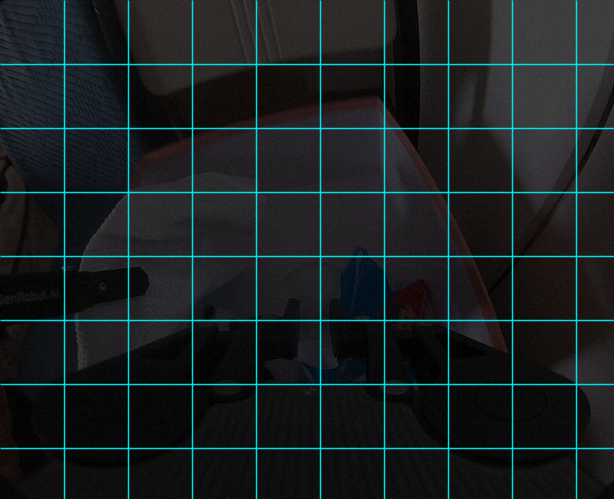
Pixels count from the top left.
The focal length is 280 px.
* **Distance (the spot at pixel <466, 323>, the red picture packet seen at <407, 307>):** 0.077 m
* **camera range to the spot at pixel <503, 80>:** 0.256 m
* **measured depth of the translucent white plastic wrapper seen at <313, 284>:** 0.147 m
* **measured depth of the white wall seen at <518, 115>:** 0.244 m
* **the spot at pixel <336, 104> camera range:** 0.306 m
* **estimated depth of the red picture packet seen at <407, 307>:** 0.256 m
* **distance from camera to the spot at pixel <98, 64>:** 0.223 m
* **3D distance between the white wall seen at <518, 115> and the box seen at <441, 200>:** 0.181 m
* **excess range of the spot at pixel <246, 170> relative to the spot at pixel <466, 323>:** 0.176 m
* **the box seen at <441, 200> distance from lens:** 0.205 m
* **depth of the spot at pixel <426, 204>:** 0.232 m
